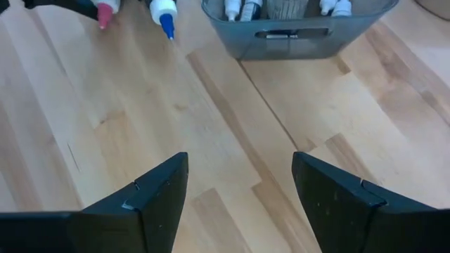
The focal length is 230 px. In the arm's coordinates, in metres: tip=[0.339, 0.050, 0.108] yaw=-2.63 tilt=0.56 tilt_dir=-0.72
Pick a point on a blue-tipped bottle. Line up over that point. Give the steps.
Blue-tipped bottle: at (167, 13)
Spot straight below the gripper: (260, 165)
Offset right in the image ≈ -0.088 m
Offset up in the image ≈ 0.155 m
Image right, in the arm's axes = (cos(yaw), sin(yaw)) = (cos(-2.63), sin(-2.63)) = (-0.872, -0.490)
Image up, in the arm's axes = (-sin(yaw), cos(yaw)) = (0.490, -0.872)
Move = offset right * image right + offset up * image up = -0.088 * (-0.872, -0.490) + 0.155 * (0.490, -0.872) = (0.153, -0.092) m
New position = tip + move = (0.339, 0.050) + (0.153, -0.092) = (0.492, -0.042) m
Distance to move = sqrt(0.153^2 + (-0.092)^2) = 0.179 m
Lined up before the move (within 0.02 m)? 0.179 >= 0.02, so no
